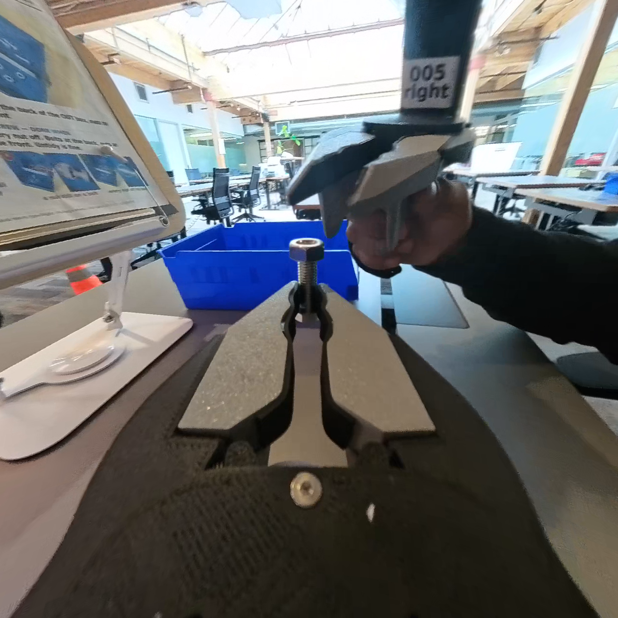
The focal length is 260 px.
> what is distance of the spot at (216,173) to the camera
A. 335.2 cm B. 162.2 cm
A.
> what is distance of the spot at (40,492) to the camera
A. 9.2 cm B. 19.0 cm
B.
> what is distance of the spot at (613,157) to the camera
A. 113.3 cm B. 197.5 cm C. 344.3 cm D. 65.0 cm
C.
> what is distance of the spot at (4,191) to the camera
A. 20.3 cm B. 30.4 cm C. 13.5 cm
A.
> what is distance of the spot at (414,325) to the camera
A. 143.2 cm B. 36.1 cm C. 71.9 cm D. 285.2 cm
B.
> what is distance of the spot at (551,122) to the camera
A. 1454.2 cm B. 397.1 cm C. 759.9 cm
B.
